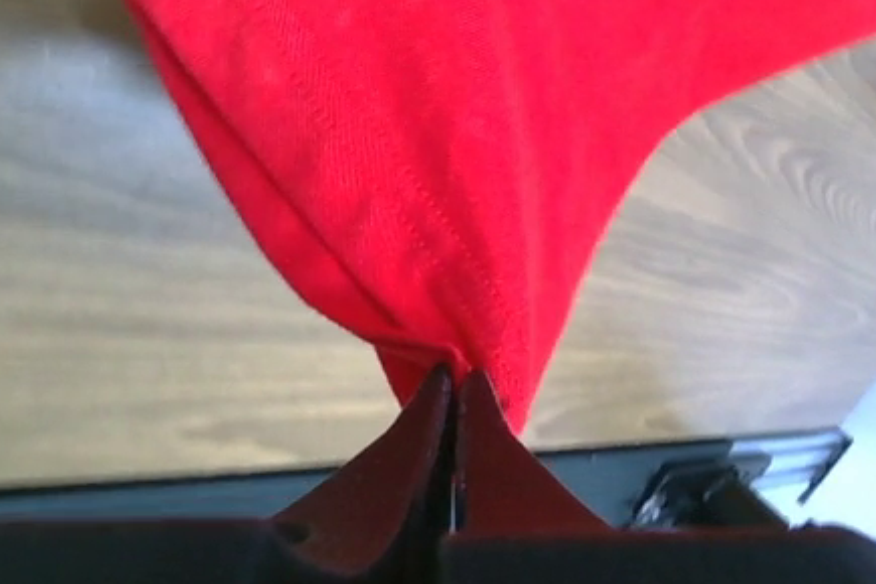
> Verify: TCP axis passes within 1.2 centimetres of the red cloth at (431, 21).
no
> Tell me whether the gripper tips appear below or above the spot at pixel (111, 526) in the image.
above
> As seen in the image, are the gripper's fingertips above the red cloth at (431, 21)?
no
